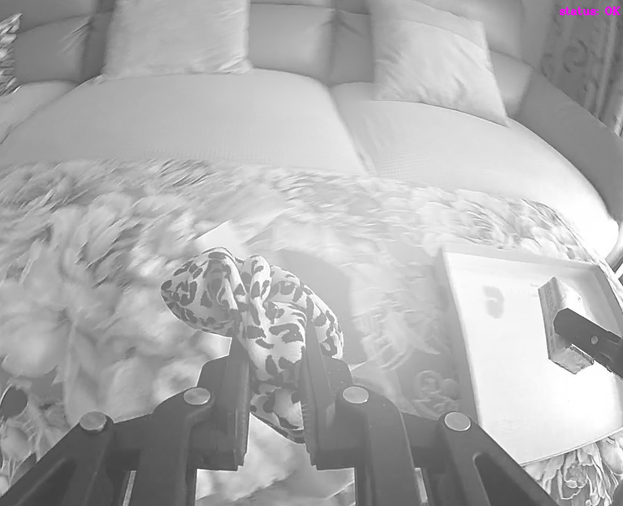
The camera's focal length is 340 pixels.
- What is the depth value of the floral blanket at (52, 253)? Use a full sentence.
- From the look of it, the floral blanket at (52, 253) is 266 mm from the camera.
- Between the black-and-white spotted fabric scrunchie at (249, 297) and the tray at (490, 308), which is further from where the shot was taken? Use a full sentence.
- Comparing how far the tray at (490, 308) and the black-and-white spotted fabric scrunchie at (249, 297) are from the camera, the farther is the tray.
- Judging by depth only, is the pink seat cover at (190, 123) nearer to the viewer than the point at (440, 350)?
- no
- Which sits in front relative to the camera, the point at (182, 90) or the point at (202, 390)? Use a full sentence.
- When the point at (182, 90) and the point at (202, 390) are compared by distance to the camera, the closer is the point at (202, 390).
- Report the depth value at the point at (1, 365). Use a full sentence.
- The range from the camera to the point at (1, 365) is 178 mm.
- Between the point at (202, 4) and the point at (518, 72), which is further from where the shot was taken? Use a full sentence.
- Between the point at (518, 72) and the point at (202, 4), the one lying at greater depth is the point at (518, 72).
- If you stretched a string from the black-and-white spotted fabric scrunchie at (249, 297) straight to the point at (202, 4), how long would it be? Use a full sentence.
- The actual distance between the black-and-white spotted fabric scrunchie at (249, 297) and the point at (202, 4) is close to 899 mm.
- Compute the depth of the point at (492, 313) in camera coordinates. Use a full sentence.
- From where the picture was taken, the point at (492, 313) is about 313 mm away.
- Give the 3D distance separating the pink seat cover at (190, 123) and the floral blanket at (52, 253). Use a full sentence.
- A straight line from the pink seat cover at (190, 123) to the floral blanket at (52, 253) would be 335 mm long.
